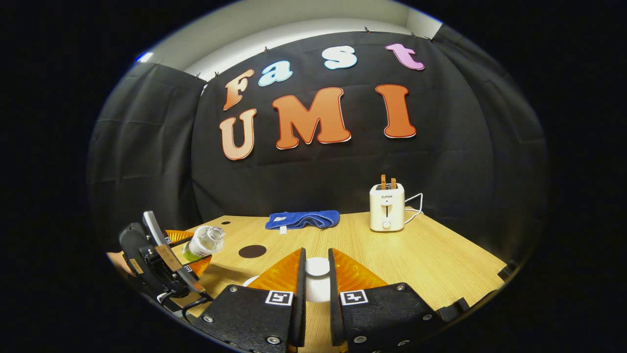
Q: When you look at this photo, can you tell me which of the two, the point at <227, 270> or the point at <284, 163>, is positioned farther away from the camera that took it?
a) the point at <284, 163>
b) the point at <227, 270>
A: a)
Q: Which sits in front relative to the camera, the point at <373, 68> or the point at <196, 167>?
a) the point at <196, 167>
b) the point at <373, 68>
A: b)
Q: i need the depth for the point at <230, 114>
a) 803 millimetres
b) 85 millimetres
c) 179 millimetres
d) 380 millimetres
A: a)
